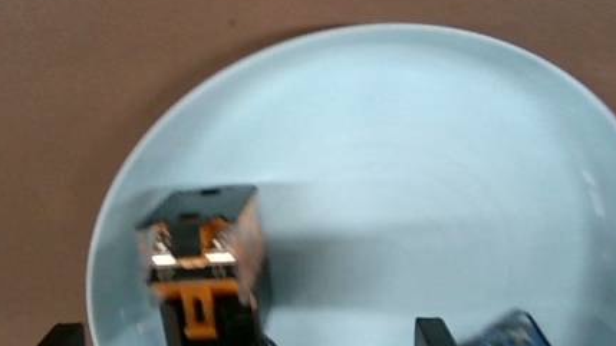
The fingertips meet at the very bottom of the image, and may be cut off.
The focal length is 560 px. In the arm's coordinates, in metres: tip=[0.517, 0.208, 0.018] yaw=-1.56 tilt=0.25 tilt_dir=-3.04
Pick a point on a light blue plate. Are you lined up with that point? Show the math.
Light blue plate: pixel (438, 174)
Going straight down, the gripper lands at: (254, 332)
Offset right in the picture ≈ 0.060 m
Offset up in the picture ≈ 0.036 m
Picture right, in the arm's axes = (cos(yaw), sin(yaw)) = (cos(-1.56), sin(-1.56)) = (0.011, -1.000)
Picture up, in the arm's axes = (-sin(yaw), cos(yaw)) = (1.000, 0.011)
Move = offset right · picture right + offset up · picture up = 0.060 · (0.011, -1.000) + 0.036 · (1.000, 0.011) = (0.037, -0.060) m
Target = tip + move = (0.517, 0.208) + (0.037, -0.060) = (0.554, 0.148) m
Distance to move = √(0.037² + (-0.060)²) = 0.070 m
Lined up (within 0.02 m)? 0.070 ≥ 0.02, so no
